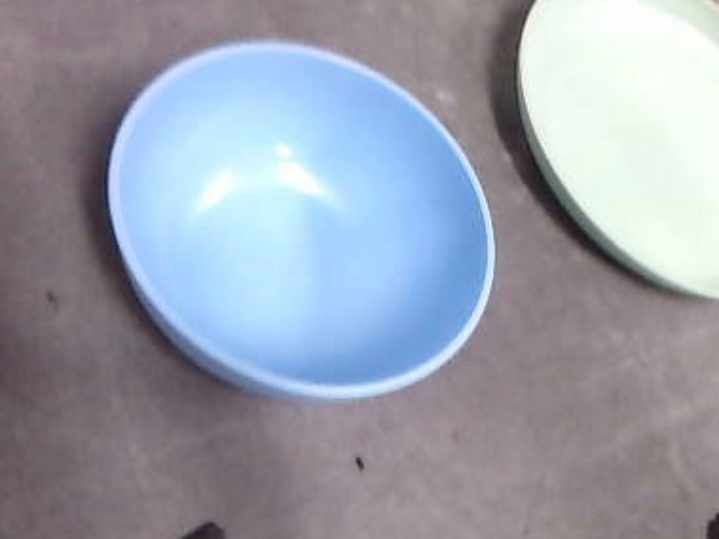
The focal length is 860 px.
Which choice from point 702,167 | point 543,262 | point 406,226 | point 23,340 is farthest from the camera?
point 702,167

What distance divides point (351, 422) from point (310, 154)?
11.0cm

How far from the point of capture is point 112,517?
29.4cm

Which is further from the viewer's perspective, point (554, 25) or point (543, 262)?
point (554, 25)

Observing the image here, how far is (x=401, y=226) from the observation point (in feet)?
1.165

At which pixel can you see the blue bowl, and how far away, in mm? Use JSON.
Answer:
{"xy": [300, 215], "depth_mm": 358}

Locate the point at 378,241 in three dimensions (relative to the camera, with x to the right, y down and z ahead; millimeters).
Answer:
(8, -11, 356)

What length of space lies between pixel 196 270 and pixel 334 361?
61mm

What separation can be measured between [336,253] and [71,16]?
0.144m

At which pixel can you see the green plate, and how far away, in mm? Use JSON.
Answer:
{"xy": [674, 126], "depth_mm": 476}

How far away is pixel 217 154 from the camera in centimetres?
34.4

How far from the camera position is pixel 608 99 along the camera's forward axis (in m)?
0.464

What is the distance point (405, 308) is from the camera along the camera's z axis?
337 millimetres

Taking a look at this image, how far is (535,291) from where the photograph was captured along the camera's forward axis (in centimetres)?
39.6

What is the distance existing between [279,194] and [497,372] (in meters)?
0.119

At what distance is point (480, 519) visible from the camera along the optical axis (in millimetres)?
335

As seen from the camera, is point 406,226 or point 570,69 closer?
point 406,226

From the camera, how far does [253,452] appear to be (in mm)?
319

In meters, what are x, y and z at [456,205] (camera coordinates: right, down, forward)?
(0.039, -0.026, 0.346)
